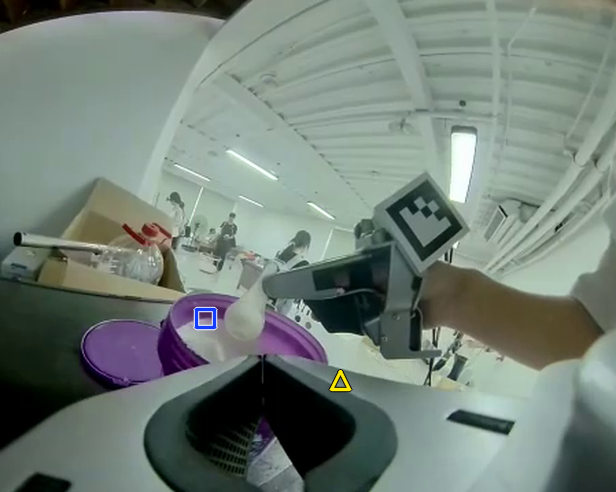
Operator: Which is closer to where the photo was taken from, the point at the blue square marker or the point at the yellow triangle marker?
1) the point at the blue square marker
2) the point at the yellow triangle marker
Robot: 2
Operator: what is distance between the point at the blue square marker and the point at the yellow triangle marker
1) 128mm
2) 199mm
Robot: 2
